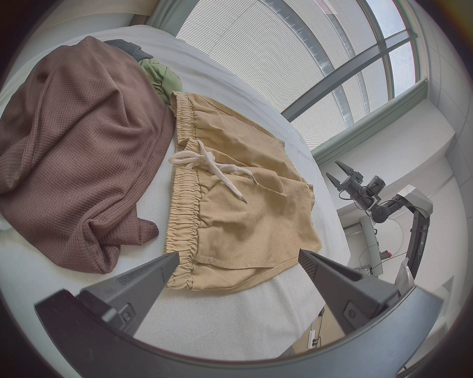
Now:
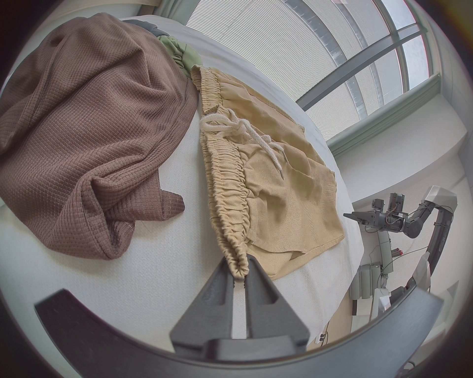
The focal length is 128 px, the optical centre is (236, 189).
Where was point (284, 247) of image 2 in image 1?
[246, 264]
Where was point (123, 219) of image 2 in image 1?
[112, 244]
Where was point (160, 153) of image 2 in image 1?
[136, 191]
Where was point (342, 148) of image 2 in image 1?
[327, 156]
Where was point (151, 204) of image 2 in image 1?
[131, 233]
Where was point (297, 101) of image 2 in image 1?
[283, 112]
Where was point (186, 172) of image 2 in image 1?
[160, 202]
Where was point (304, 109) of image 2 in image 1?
[290, 120]
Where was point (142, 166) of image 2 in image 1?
[122, 206]
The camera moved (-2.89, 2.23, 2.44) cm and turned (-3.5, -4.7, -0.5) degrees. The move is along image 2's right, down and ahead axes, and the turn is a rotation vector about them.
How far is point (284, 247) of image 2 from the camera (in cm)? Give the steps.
Match in image 1: (246, 264)
Lens distortion: too large to triangulate
Depth by eye ≈ 13.2 cm
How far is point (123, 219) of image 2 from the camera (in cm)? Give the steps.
Match in image 1: (112, 244)
Lens distortion: too large to triangulate
Depth by eye ≈ 6.2 cm
